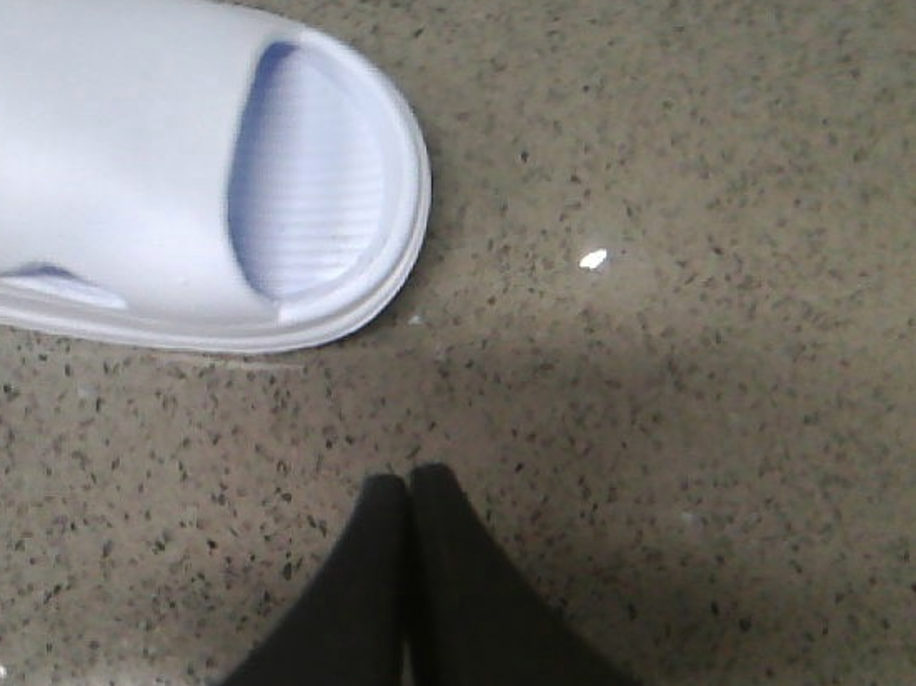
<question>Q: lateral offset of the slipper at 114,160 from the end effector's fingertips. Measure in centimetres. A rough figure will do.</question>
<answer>From here, 7 centimetres left.</answer>
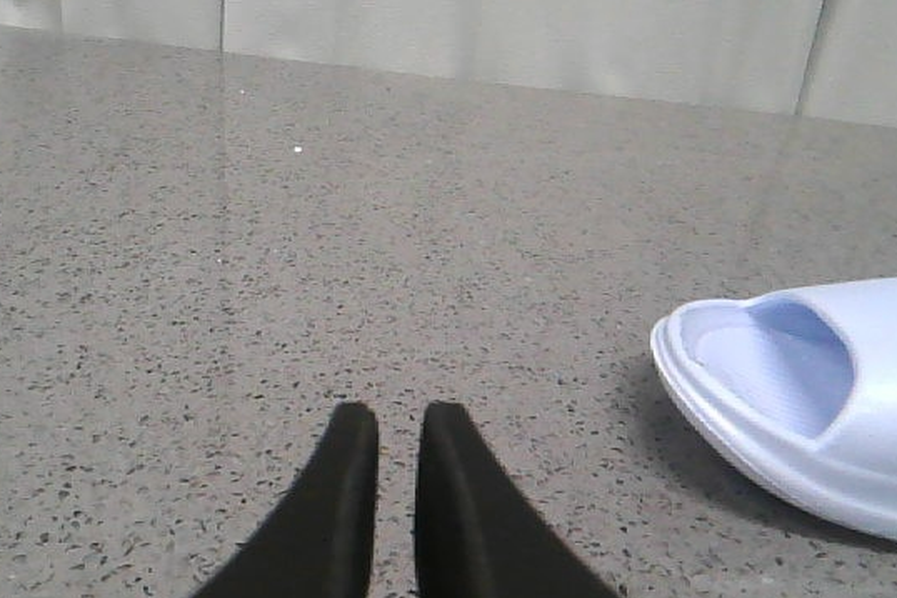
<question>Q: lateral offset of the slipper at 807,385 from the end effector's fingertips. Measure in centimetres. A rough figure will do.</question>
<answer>From here, 12 centimetres right.</answer>
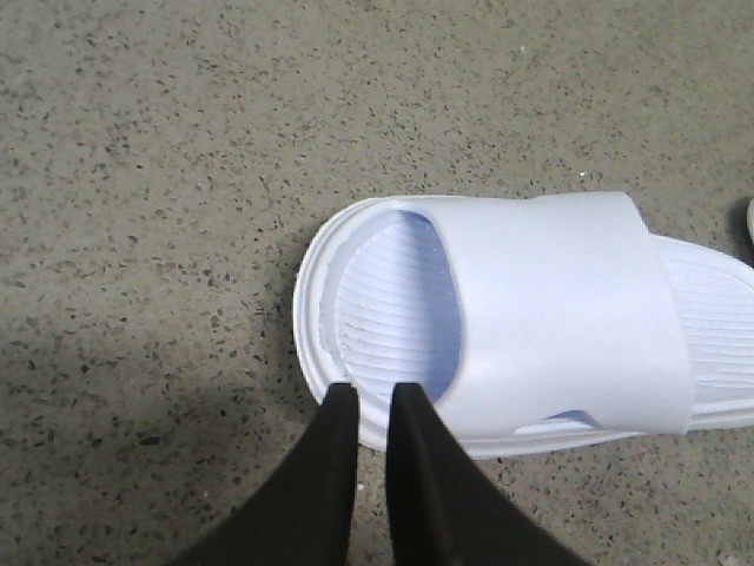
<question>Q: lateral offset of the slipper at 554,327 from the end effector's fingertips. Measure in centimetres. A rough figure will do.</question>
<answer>From here, 6 centimetres right.</answer>
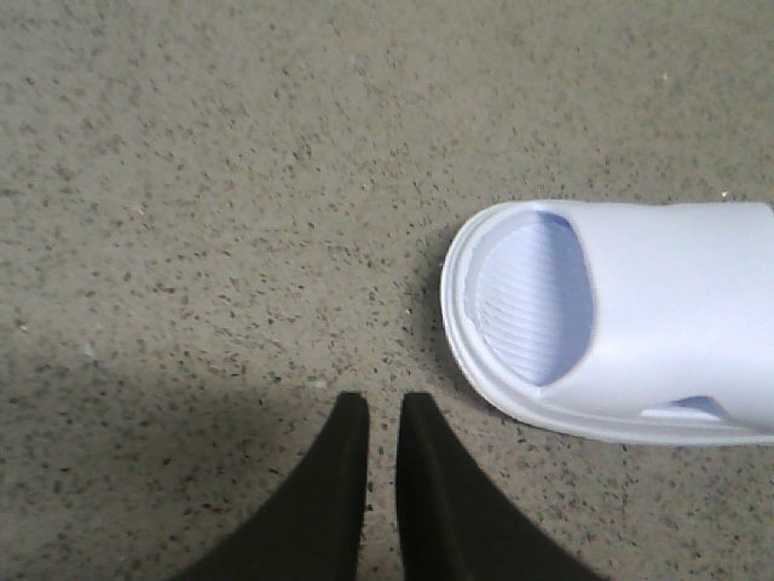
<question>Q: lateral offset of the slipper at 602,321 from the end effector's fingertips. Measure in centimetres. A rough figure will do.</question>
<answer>From here, 7 centimetres right.</answer>
